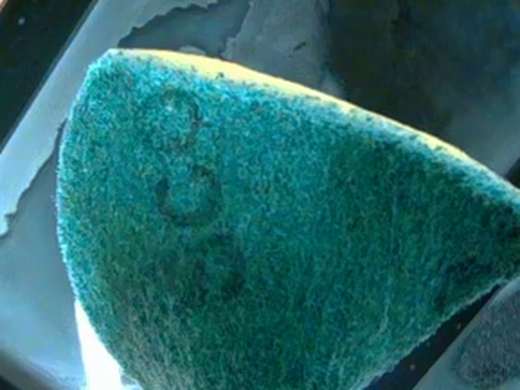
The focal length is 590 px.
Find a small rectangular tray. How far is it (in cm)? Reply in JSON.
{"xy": [506, 44], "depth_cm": 22.1}
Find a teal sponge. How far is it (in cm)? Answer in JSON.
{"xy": [286, 230], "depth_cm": 6.8}
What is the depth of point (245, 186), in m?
0.067
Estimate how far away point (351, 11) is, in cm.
21.9
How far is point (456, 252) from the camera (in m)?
0.070
